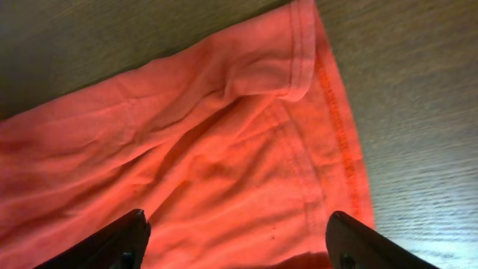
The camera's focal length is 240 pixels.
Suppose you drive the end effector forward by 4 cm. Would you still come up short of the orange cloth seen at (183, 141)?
yes
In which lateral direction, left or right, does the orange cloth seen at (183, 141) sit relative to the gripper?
left
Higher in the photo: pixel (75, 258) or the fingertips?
the fingertips
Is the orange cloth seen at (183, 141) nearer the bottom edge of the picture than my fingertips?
no
